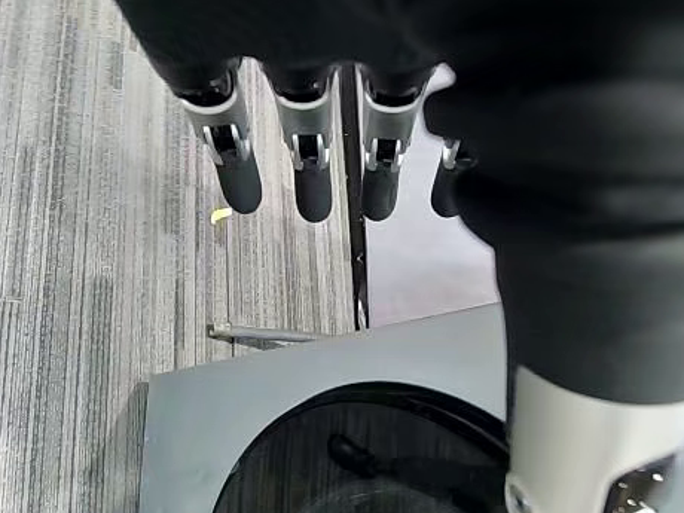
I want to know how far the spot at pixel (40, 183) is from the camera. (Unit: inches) 26.3 in.
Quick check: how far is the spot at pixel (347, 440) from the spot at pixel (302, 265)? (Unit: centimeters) 61.9 cm.
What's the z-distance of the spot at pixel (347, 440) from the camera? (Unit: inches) 16.0 in.
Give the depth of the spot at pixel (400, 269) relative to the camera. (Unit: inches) 41.8 in.
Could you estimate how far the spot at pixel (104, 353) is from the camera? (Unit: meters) 0.654 m.
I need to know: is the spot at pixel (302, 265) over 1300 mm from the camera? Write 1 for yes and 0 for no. 0
